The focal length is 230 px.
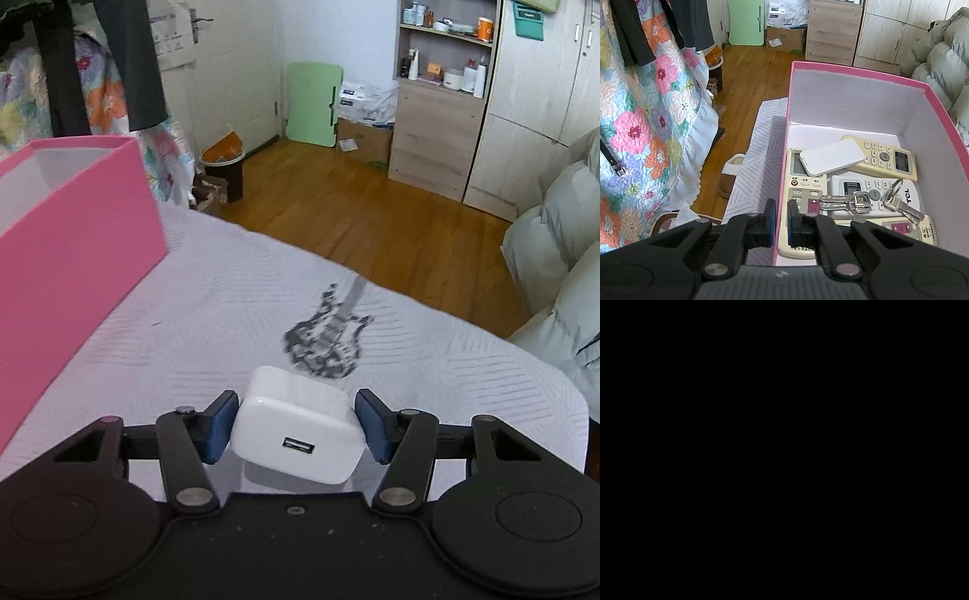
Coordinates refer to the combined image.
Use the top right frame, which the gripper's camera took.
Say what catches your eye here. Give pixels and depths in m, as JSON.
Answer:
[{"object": "box", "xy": [958, 146], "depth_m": 0.202}]

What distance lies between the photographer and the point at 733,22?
2029 millimetres

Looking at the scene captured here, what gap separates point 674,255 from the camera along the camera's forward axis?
0.195 ft

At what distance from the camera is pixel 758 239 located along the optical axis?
89mm

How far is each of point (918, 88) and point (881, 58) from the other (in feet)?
6.076

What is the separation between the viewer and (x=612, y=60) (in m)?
0.430

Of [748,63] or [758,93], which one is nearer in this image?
[758,93]

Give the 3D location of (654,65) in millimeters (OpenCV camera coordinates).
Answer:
(-503, -328, 718)

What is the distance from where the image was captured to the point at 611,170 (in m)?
0.550

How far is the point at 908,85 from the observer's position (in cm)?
27.4

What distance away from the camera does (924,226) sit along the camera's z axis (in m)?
0.225

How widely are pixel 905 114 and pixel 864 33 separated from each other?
1734mm

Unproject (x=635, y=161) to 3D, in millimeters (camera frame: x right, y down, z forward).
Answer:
(-500, 38, 633)

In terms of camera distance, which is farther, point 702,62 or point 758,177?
point 702,62

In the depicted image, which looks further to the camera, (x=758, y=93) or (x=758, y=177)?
(x=758, y=93)

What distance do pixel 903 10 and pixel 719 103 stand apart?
1.700 meters

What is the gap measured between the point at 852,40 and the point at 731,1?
125.1 cm

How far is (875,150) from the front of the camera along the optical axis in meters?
0.307
